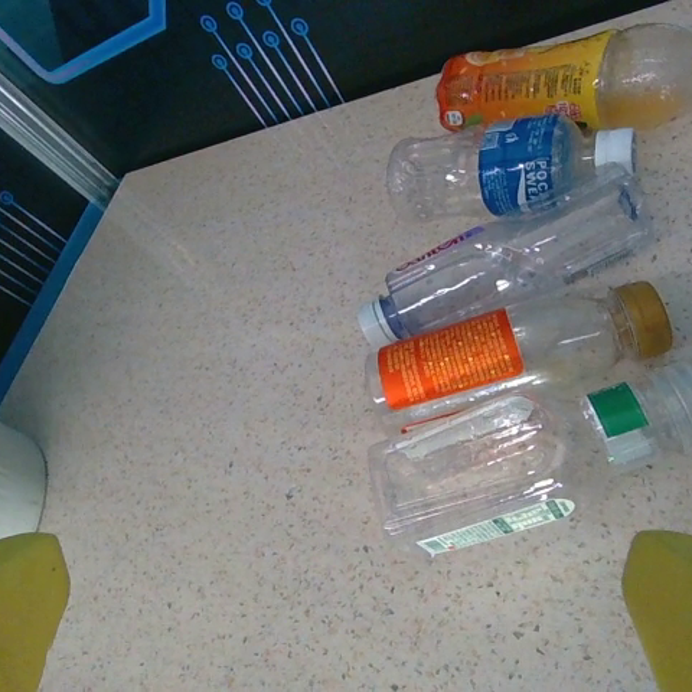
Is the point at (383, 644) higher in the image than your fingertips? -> No
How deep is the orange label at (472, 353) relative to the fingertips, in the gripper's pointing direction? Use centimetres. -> 19.9 centimetres
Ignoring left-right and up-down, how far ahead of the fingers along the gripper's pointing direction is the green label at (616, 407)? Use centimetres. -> 15.3 centimetres
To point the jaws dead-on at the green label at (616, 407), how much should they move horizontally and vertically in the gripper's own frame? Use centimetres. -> 12.7 centimetres right, 6.5 centimetres down
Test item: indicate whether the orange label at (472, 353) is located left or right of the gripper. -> Right
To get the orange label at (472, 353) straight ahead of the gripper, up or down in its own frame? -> Down
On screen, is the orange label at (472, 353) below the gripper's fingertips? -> No
